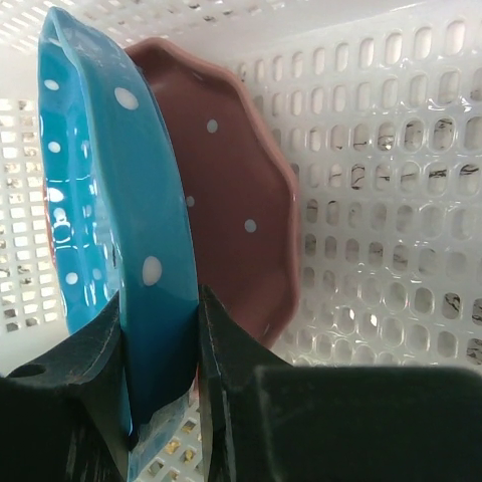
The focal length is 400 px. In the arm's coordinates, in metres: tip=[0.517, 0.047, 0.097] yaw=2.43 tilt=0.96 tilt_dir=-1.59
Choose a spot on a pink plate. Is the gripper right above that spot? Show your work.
Pink plate: at (239, 181)
Going straight down, the gripper lands at: (238, 270)
Gap right in the picture ≈ 0.000 m
Gap up in the picture ≈ 0.041 m
Picture right, in the arm's axes = (cos(yaw), sin(yaw)) = (cos(2.43), sin(2.43)) = (-0.757, 0.653)
Picture up, in the arm's axes = (-sin(yaw), cos(yaw)) = (-0.653, -0.757)
Move = gap right × picture right + gap up × picture up = 0.000 × (-0.757, 0.653) + 0.041 × (-0.653, -0.757) = (-0.027, -0.031) m
Goal = tip + move = (0.517, 0.047) + (-0.027, -0.031) = (0.490, 0.016) m
Length of the move = √((-0.027)² + (-0.031)²) = 0.041 m
Lined up (within 0.02 m)? 0.041 ≥ 0.02, so no
